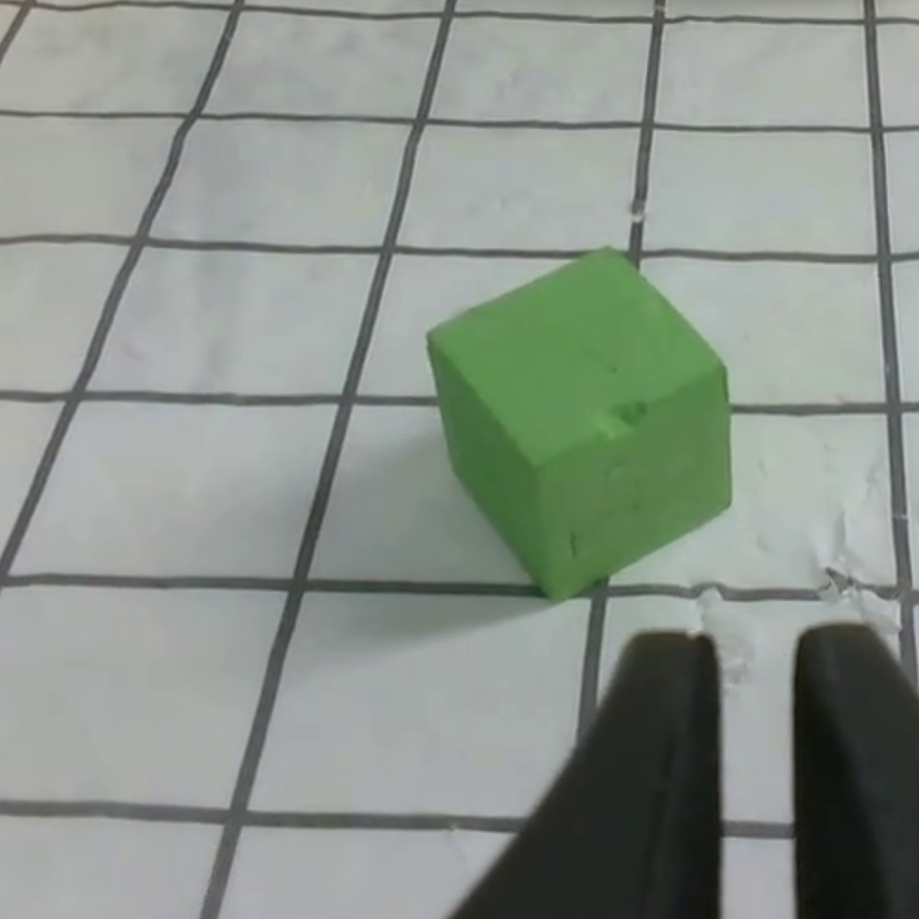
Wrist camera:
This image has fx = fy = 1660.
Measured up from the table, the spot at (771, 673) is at 0cm.
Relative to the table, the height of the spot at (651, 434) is 3cm.
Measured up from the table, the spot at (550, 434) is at 4cm.
